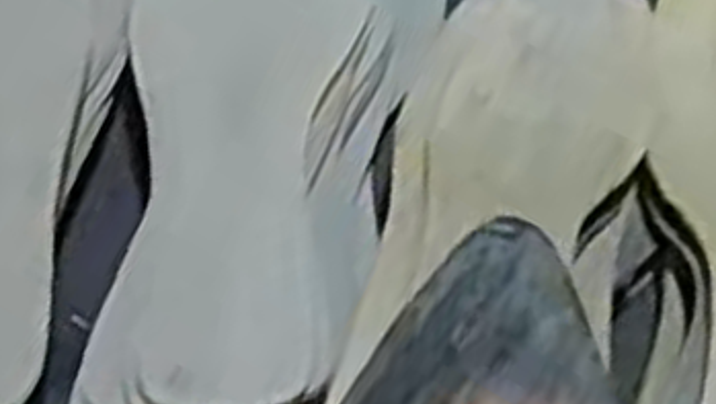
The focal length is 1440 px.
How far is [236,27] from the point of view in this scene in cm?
54.8

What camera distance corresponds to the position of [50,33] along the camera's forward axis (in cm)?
54.1

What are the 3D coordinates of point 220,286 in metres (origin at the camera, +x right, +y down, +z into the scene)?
(-0.047, 0.029, 0.488)

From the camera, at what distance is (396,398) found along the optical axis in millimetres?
309

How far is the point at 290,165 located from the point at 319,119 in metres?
0.030

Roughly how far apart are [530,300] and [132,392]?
20.1cm

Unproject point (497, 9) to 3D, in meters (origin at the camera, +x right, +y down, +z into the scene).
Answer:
(0.055, -0.076, 0.568)

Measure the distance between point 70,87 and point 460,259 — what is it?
26.3 cm

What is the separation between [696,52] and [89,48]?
0.763ft

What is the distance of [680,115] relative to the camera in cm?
54.8

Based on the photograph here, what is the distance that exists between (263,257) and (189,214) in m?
0.030

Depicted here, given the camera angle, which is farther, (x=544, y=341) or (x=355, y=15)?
(x=355, y=15)

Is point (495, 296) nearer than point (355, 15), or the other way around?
point (495, 296)

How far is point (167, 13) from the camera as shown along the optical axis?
55.2 cm

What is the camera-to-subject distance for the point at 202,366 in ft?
1.583

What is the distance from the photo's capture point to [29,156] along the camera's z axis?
0.523m

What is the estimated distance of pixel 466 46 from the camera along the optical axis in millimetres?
553

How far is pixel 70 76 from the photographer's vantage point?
0.537 meters

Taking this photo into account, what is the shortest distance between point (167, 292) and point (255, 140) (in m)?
0.066

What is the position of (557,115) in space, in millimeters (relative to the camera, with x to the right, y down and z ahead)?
(73, -32, 534)
